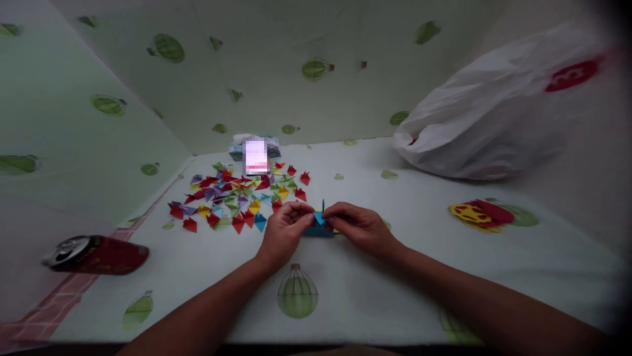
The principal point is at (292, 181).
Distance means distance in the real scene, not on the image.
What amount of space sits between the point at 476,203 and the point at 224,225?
0.557m

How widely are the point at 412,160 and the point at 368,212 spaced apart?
0.327 meters

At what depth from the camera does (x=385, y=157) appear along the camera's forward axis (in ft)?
1.665

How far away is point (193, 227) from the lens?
0.362 m

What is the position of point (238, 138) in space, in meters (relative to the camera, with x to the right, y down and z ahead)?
(-0.188, -0.199, 0.538)

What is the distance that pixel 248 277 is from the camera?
0.676ft

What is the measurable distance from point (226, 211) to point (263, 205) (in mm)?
95

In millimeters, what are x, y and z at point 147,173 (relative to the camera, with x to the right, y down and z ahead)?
(-450, -34, 478)

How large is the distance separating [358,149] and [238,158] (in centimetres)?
43.8

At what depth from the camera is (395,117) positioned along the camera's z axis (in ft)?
1.715

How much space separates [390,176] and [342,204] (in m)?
0.281

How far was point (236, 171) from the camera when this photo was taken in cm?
52.9

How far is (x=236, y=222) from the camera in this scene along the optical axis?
0.356 m

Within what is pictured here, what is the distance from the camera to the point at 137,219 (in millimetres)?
408

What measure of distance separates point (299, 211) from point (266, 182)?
0.653 feet

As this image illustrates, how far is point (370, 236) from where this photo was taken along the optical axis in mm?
207

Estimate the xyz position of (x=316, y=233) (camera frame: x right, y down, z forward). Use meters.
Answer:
(0.047, 0.133, 0.298)

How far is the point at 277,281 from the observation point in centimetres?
25.6
